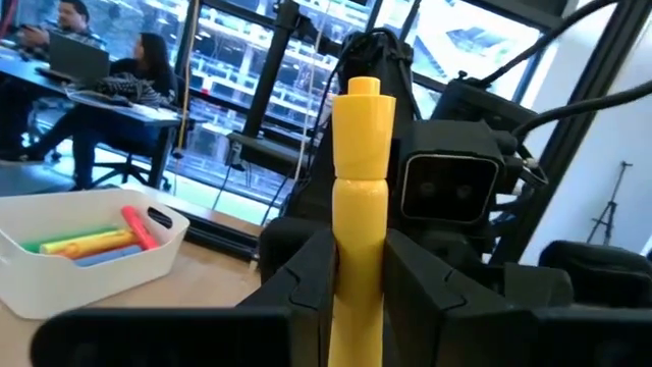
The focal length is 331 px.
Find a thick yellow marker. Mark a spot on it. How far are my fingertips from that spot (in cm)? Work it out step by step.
Where the fingertips would meet: pixel (359, 244), depth ≈ 11.0 cm
Thick yellow marker: pixel (359, 204), depth ≈ 9.3 cm
Forward = object depth - fingertip depth = 9.3 - 11.0 = -1.7 cm
Right of the fingertips ≈ -0.2 cm
Down from the fingertips ≈ -1.4 cm
Distance = sqrt(forward^2 + right^2 + down^2) = sqrt((-1.7)^2 + (-0.2)^2 + (-1.4)^2) = 2.2 cm
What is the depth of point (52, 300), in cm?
33.4
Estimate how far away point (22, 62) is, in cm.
186.7
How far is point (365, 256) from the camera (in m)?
0.095
